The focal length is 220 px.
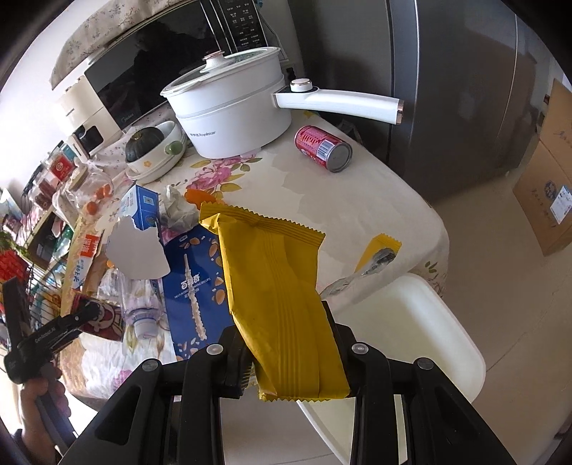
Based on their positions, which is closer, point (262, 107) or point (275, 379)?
point (275, 379)

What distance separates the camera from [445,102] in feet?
0.883

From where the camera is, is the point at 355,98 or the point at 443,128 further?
the point at 443,128

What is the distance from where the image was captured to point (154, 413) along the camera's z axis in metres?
0.045

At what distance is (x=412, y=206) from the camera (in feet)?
0.843

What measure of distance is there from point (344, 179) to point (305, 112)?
24.9 cm

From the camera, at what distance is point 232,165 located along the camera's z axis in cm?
37.9

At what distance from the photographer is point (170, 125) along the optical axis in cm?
41.0

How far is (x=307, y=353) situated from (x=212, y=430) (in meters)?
0.043

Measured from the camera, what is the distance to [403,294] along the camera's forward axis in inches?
11.35

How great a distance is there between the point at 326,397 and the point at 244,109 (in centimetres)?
37.4

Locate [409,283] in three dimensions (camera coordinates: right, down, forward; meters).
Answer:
(0.164, 0.043, 0.263)

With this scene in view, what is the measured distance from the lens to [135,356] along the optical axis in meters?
0.234

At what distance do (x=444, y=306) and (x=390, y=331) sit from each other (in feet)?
0.405

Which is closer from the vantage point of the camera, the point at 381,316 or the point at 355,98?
the point at 355,98

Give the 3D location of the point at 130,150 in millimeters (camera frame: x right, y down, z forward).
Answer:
(-353, -227, 363)

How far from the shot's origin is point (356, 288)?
0.734 ft

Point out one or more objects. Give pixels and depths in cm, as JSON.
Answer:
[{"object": "yellow wrapper", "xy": [275, 286], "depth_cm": 8.9}, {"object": "blue biscuit box", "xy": [193, 272], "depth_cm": 24.7}]
